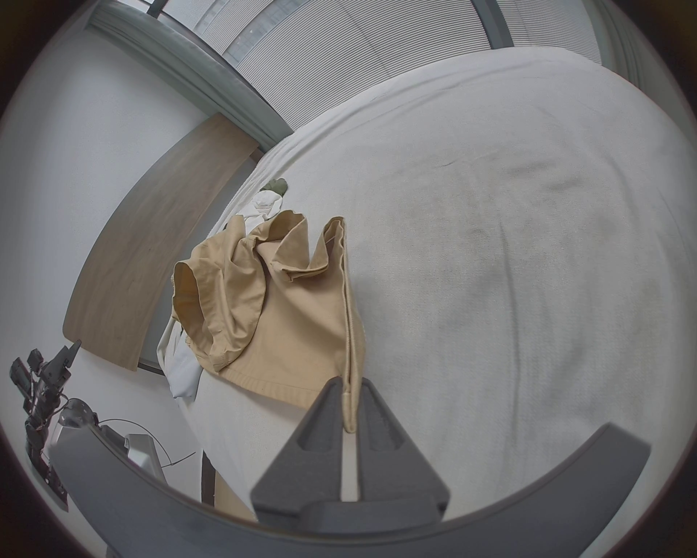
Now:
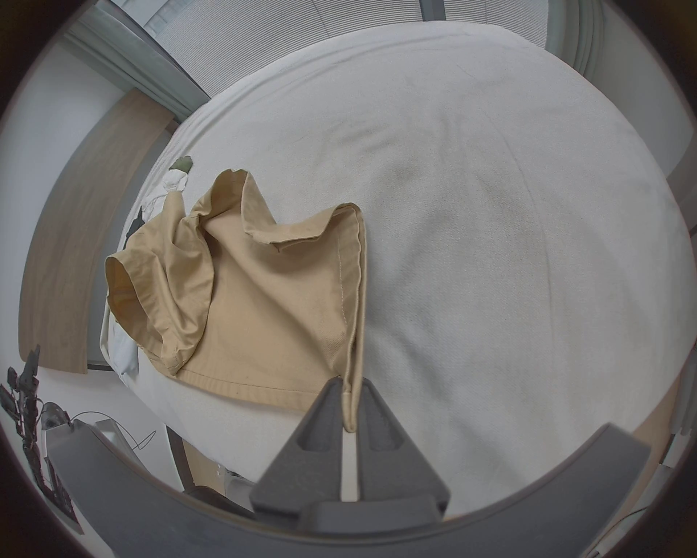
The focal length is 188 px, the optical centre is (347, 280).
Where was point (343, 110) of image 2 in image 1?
[490, 136]
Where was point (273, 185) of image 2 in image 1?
[427, 217]
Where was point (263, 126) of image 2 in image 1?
[381, 149]
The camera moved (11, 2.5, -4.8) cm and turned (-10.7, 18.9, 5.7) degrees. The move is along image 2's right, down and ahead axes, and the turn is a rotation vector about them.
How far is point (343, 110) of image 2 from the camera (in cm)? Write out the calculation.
Same point in image 1: (490, 136)
Lens distortion: too large to triangulate
Estimated depth ≈ 22.1 cm
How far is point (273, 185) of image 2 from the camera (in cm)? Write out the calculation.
Same point in image 1: (427, 217)
Lens distortion: too large to triangulate
Estimated depth ≈ 22.0 cm
